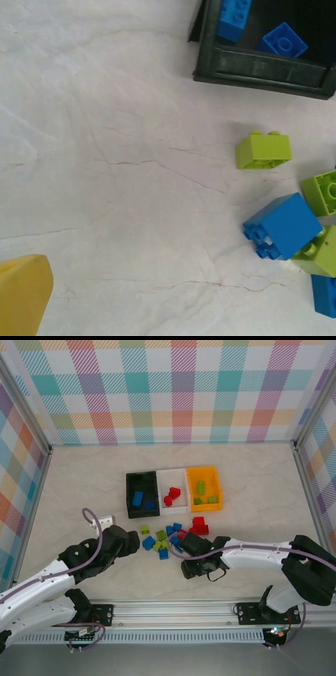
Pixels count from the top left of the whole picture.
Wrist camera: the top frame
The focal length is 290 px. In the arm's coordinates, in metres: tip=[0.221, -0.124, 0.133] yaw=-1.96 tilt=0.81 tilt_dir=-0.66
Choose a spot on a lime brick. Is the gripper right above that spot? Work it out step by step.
Lime brick: pixel (263, 150)
Spot straight below the gripper: (148, 261)
Error right in the picture ≈ 0.076 m
Error up in the picture ≈ 0.076 m
Picture right, in the arm's axes = (cos(yaw), sin(yaw)) = (cos(-1.96), sin(-1.96)) = (-0.379, -0.925)
Picture up, in the arm's axes = (-sin(yaw), cos(yaw)) = (0.925, -0.379)
Move = error right * picture right + error up * picture up = 0.076 * (-0.379, -0.925) + 0.076 * (0.925, -0.379) = (0.041, -0.099) m
New position = tip + move = (0.221, -0.124) + (0.041, -0.099) = (0.262, -0.223) m
Distance to move = sqrt(0.041^2 + (-0.099)^2) = 0.107 m
Lined up (within 0.02 m)? 0.107 >= 0.02, so no
